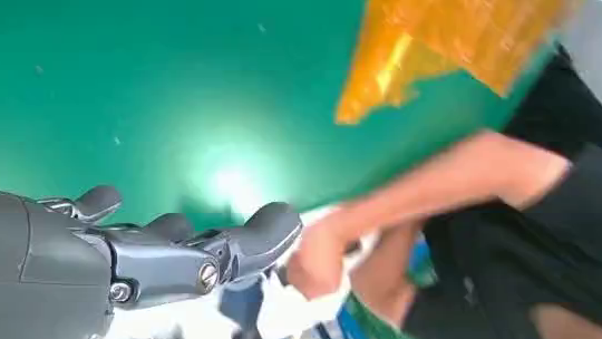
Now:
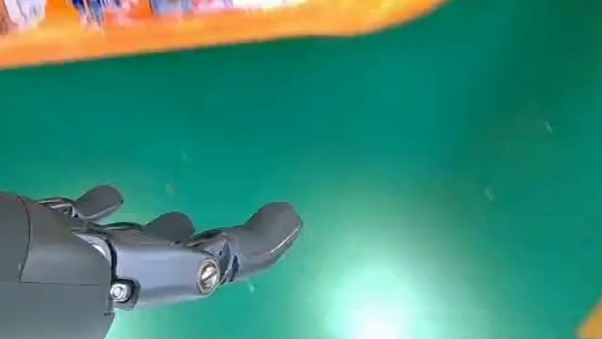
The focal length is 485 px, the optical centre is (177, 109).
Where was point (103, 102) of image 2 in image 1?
out of view
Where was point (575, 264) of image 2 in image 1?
[322, 70]
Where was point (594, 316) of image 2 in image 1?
[341, 105]
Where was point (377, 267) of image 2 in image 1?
[202, 102]
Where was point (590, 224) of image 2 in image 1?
[323, 38]
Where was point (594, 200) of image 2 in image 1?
[322, 20]
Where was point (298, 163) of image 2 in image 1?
[129, 29]
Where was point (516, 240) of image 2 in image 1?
[285, 60]
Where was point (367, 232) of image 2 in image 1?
[189, 75]
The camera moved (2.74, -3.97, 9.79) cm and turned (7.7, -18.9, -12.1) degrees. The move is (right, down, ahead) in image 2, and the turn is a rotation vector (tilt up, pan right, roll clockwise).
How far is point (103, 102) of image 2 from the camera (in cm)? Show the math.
Same point in image 1: out of view, so can't triangulate
Depth by eye ≈ 28.4 cm
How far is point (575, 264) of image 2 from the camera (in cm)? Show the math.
Same point in image 1: (322, 70)
Lens distortion: too large to triangulate
Depth by eye ≈ 35.7 cm
